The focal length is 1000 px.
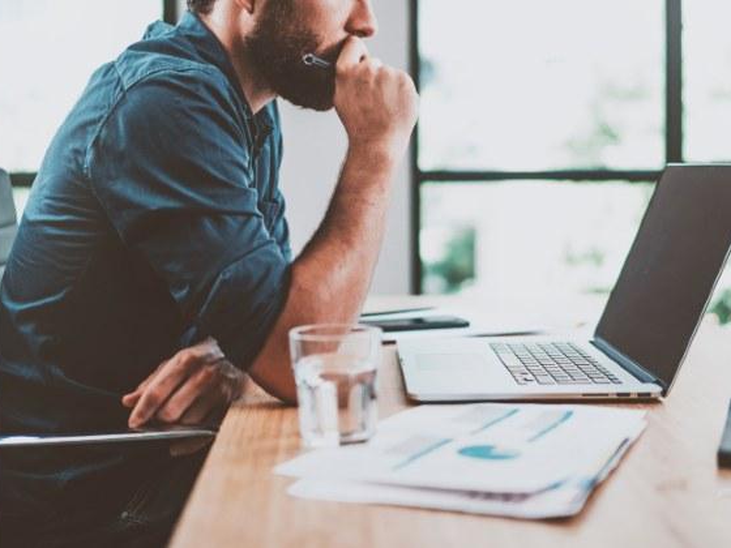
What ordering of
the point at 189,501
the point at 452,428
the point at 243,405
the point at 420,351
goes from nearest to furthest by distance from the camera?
the point at 189,501, the point at 452,428, the point at 243,405, the point at 420,351

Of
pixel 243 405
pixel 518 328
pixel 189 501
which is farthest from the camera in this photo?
pixel 518 328

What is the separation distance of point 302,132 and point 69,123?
208cm

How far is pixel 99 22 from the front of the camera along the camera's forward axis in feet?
11.4

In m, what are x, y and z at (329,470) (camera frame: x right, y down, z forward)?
(-0.03, 0.15, 0.74)

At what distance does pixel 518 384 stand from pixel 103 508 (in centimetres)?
52

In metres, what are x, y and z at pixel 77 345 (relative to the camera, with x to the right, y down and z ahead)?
(-0.36, 0.09, 1.24)

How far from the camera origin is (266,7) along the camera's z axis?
1.45 m

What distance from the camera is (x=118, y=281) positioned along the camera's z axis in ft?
4.05

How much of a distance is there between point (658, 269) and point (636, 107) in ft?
7.79

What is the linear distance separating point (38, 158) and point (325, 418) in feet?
9.49

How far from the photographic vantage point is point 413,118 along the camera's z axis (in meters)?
1.41

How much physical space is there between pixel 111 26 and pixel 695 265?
9.28 feet

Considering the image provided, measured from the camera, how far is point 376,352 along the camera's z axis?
87 centimetres

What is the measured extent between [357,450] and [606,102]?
290 centimetres

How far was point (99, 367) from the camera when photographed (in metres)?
1.24

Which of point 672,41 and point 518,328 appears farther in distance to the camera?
point 672,41

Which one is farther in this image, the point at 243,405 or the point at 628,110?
the point at 628,110

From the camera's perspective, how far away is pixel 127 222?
45.3 inches

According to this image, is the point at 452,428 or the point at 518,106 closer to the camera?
the point at 452,428

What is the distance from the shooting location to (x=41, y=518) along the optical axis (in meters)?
1.20

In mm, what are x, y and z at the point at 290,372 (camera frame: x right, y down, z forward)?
(-80, 105, 1063)

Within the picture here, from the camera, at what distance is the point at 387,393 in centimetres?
107
